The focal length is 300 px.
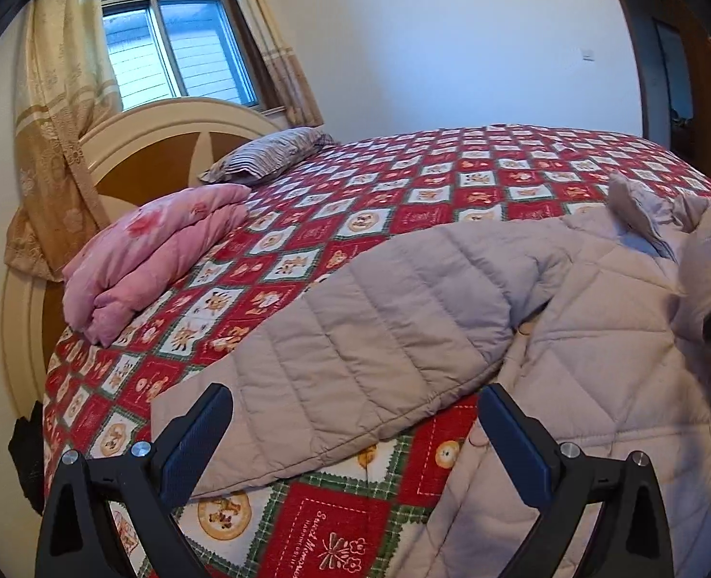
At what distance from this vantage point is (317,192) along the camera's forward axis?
0.727 metres

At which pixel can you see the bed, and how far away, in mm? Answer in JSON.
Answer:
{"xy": [447, 199], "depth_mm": 485}

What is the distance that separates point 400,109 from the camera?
1820 mm

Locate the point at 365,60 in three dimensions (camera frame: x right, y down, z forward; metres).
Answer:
(0.072, -1.626, 1.641)

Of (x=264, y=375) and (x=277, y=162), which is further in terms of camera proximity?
(x=277, y=162)

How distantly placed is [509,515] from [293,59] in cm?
210.4

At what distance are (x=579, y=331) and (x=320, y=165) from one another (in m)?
1.044

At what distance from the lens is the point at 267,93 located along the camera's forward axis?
1.506 m

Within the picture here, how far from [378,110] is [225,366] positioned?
2.137 m

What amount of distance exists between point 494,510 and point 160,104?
56.00 inches

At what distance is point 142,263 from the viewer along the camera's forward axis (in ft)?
1.666

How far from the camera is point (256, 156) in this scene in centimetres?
101.1

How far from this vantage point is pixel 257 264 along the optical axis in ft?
1.613

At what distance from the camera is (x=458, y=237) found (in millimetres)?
265

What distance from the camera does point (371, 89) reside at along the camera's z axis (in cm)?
177.7

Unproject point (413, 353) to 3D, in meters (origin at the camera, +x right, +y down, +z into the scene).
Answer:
(0.045, 0.049, 0.221)

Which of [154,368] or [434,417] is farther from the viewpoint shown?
[154,368]

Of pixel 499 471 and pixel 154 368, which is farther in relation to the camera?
pixel 154 368
